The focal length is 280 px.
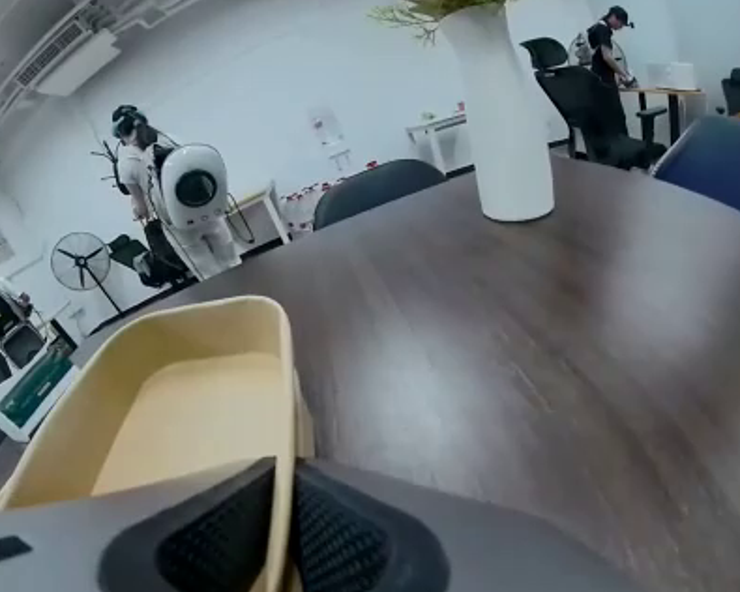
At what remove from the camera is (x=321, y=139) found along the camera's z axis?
2.74 m

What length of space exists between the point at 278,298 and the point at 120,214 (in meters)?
3.58

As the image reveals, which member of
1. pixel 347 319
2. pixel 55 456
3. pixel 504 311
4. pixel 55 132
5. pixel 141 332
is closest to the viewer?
pixel 55 456

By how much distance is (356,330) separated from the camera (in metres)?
0.25

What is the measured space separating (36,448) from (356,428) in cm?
18.2

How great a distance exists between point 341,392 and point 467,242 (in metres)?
0.22

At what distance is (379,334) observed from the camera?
0.774 ft

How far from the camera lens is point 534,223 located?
1.050 ft

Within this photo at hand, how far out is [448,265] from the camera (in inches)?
11.68

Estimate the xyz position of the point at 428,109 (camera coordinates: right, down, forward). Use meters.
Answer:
(0.703, -1.972, 2.859)

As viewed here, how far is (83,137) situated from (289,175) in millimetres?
2531

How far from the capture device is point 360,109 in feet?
8.90

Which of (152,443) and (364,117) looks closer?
(152,443)

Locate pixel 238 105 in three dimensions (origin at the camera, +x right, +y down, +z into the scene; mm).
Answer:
(-1210, -1993, 2403)

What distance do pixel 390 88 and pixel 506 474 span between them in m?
3.40

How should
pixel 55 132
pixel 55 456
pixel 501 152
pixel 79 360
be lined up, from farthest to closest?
1. pixel 55 132
2. pixel 79 360
3. pixel 501 152
4. pixel 55 456

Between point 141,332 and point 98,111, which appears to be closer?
point 141,332

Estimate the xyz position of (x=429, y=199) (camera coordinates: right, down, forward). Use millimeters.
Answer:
(105, -163, 487)

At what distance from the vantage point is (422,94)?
2781 millimetres

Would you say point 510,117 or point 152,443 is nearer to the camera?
point 152,443

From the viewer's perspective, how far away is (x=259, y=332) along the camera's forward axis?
0.484ft

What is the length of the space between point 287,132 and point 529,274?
306.1 centimetres

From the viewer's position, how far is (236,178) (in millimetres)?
2690
